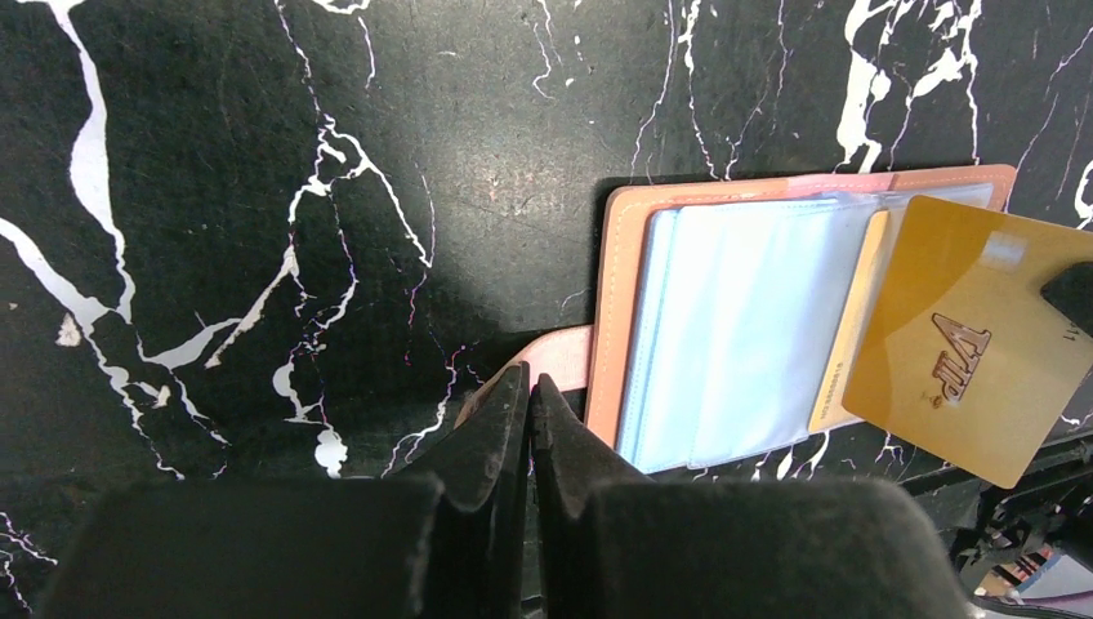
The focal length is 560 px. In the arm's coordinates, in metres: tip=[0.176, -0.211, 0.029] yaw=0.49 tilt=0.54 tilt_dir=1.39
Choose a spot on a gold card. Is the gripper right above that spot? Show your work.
Gold card: pixel (973, 361)
Where the gripper would land: (510, 354)
Offset right in the image ≈ 0.131 m
Offset up in the image ≈ -0.004 m
Image right, in the arm's axes = (cos(yaw), sin(yaw)) = (cos(0.49), sin(0.49)) = (0.882, 0.471)
Image up, in the arm's axes = (-sin(yaw), cos(yaw)) = (-0.471, 0.882)
Move = offset right × image right + offset up × image up = 0.131 × (0.882, 0.471) + (-0.004) × (-0.471, 0.882) = (0.117, 0.058) m
New position = tip + move = (0.176, -0.211) + (0.117, 0.058) = (0.293, -0.153) m
Distance to move = √(0.117² + 0.058²) = 0.131 m
Lined up (within 0.02 m)? 0.131 ≥ 0.02, so no
